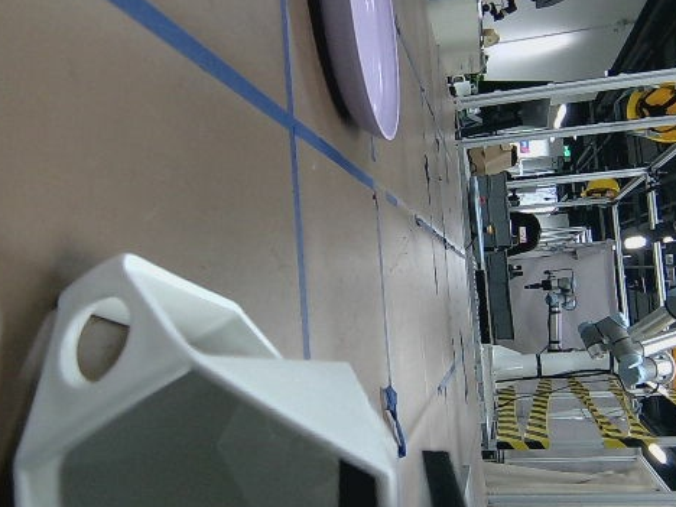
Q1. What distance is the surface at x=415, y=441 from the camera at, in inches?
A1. 27.3 in

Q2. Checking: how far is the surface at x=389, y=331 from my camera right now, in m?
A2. 0.597 m

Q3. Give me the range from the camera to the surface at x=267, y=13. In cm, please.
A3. 33.3 cm

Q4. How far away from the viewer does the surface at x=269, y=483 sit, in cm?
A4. 18.6 cm

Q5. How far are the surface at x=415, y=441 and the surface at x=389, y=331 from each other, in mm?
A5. 162 mm

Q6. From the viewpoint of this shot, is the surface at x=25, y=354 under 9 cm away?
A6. no

